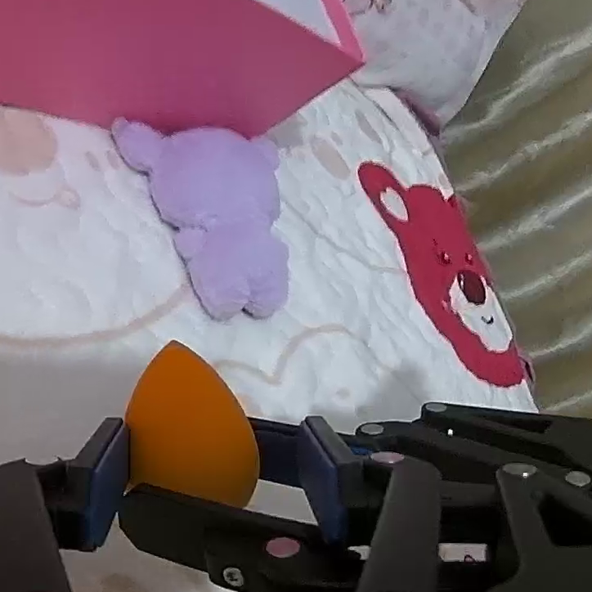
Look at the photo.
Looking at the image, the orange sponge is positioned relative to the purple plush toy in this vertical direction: down.
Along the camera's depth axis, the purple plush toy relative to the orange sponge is farther.
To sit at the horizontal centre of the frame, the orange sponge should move right.
